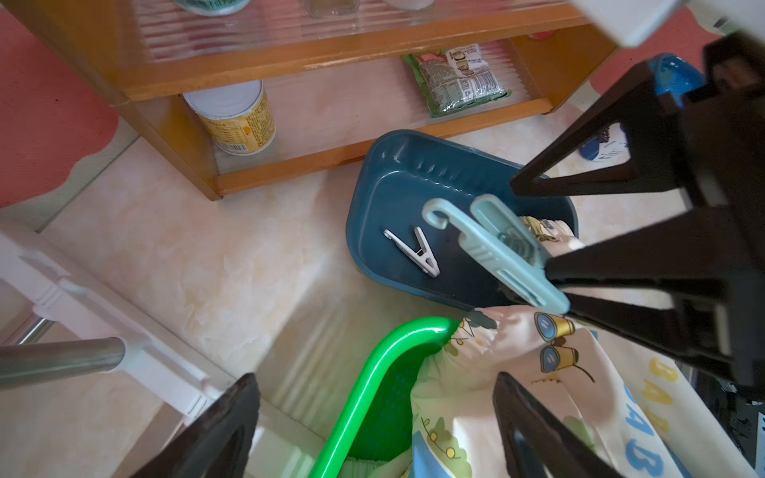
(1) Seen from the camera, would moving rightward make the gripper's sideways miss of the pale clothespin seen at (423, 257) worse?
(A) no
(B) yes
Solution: (A) no
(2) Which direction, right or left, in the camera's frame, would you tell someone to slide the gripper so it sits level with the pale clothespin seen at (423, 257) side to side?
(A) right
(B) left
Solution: (A) right
